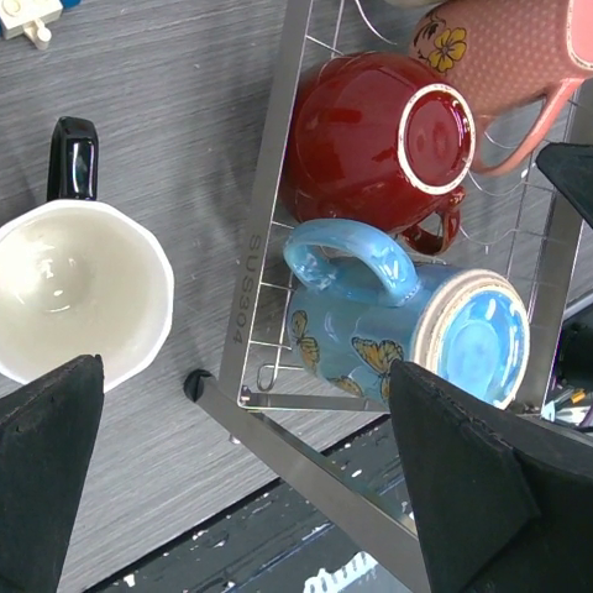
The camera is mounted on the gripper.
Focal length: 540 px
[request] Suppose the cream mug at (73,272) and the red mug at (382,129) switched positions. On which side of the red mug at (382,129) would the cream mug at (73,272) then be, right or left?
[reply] right
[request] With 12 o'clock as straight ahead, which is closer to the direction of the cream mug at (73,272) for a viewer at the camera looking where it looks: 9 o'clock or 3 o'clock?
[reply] 9 o'clock
